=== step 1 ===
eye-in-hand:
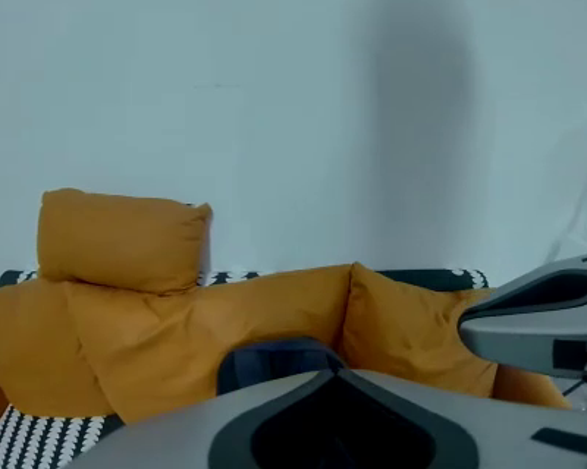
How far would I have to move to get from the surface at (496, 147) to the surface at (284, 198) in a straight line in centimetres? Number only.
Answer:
55
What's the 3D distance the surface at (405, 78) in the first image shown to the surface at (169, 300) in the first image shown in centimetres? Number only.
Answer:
60
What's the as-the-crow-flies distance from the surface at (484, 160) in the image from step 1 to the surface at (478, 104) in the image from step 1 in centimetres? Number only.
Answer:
14
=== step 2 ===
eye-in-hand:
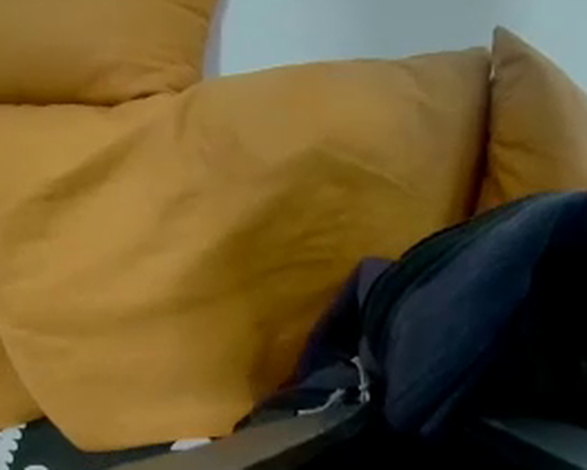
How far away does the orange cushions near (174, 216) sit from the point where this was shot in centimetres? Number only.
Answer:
24
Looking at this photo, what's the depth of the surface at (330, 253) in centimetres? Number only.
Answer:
26
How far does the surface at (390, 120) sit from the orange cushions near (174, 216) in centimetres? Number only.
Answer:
18
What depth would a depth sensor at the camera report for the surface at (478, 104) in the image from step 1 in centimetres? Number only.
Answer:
37
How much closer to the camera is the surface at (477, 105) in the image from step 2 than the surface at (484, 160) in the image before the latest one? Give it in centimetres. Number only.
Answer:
17
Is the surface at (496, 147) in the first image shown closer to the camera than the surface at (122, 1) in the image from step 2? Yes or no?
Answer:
no
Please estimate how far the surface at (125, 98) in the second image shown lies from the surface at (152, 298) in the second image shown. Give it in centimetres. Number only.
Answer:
17
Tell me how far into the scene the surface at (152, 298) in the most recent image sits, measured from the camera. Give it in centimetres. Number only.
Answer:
25
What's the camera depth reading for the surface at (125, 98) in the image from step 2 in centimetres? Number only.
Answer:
29
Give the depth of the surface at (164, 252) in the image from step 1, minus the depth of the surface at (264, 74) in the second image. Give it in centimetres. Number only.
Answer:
13
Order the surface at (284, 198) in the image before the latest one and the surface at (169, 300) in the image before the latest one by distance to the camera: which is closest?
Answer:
surface at (169, 300) in the image before the latest one
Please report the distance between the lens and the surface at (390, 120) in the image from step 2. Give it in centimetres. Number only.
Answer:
25
